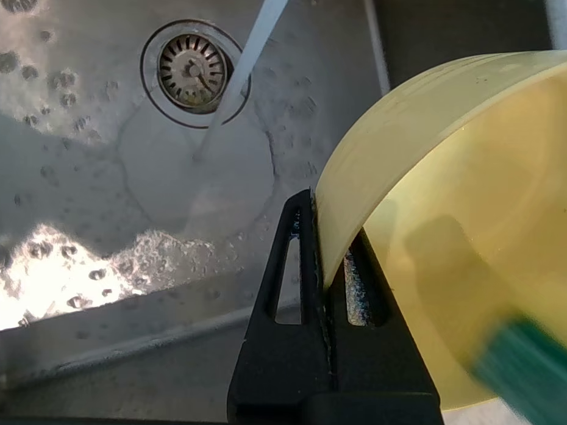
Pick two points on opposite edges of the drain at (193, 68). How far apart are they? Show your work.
Real span ~ 8.2 cm
Endpoints: (179, 105), (205, 38)
Span in the image = sqrt((205 - 179)**2 + (105 - 38)**2) = 72 px
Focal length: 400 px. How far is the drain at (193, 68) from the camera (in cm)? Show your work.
Distance from the camera = focal length * real span / span in the image = 400 * 8.2 / 72 = 45.6 cm
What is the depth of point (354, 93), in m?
0.48
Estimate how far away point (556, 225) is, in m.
0.15
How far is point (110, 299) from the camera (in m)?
0.39
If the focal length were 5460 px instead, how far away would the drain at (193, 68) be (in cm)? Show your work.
Distance from the camera = focal length * real span / span in the image = 5460 * 8.2 / 72 = 621.8 cm
